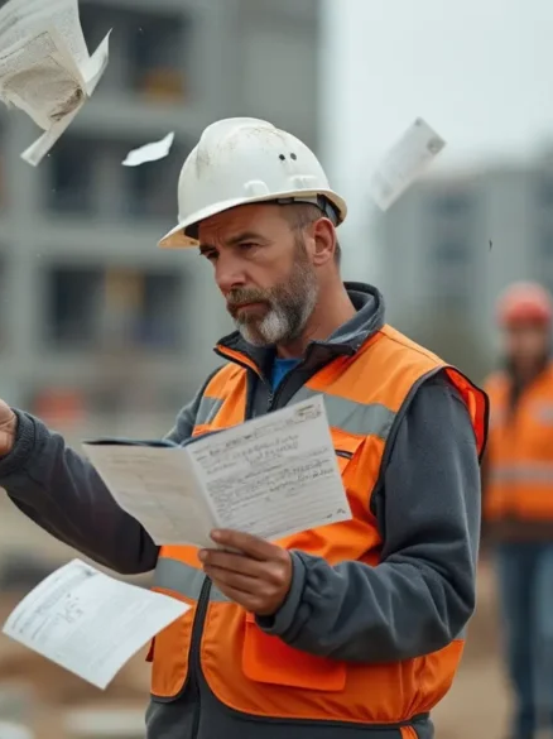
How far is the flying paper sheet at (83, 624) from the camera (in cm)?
296.7
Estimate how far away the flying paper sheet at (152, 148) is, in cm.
352.3
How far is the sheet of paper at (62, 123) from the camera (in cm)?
361.3
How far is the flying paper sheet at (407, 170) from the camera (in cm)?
375.2
